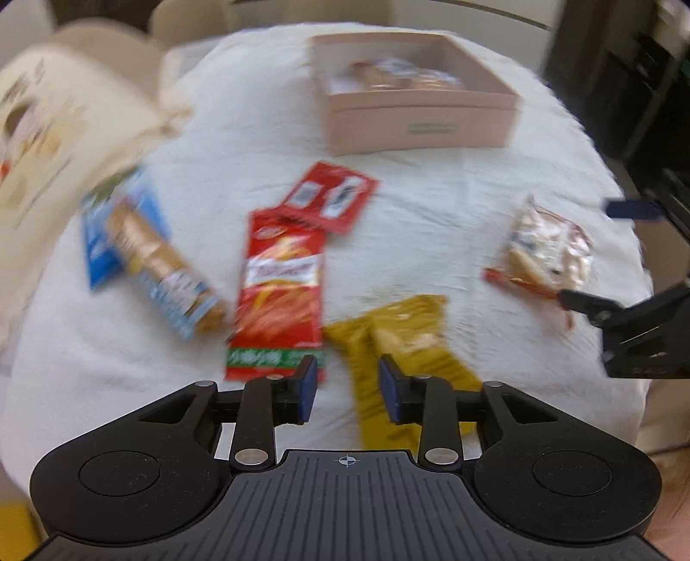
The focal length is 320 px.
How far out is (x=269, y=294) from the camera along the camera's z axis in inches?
8.34

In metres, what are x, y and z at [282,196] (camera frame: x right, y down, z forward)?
(-0.055, -0.077, 0.270)

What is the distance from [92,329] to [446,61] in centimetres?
53.0

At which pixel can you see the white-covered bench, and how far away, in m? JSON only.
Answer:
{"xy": [431, 207], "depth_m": 0.259}

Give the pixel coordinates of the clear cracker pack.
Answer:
[545,250]

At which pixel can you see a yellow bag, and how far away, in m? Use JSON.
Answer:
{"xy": [400, 345], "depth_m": 0.173}

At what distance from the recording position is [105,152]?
0.29 m

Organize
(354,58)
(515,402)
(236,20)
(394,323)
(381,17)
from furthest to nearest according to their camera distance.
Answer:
1. (236,20)
2. (381,17)
3. (354,58)
4. (394,323)
5. (515,402)

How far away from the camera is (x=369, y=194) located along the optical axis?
259 millimetres

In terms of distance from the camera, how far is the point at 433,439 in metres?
0.07

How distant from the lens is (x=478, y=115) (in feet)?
0.88

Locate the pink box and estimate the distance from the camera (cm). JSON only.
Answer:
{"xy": [413, 116], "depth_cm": 26.4}

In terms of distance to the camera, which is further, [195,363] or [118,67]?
[118,67]

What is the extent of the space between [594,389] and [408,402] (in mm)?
189

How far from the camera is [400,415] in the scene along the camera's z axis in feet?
0.31

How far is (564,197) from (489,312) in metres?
0.18

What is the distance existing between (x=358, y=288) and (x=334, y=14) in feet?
3.36

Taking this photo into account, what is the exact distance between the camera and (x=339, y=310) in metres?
0.22

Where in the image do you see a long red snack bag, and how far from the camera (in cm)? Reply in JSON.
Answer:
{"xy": [280, 289], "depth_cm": 21.3}

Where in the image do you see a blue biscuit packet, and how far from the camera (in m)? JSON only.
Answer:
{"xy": [101, 252], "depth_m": 0.226}

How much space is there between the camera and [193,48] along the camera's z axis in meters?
0.54

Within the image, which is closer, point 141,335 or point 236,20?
point 141,335

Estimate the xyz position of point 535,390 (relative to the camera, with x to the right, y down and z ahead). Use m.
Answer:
(0.128, 0.071, 0.183)
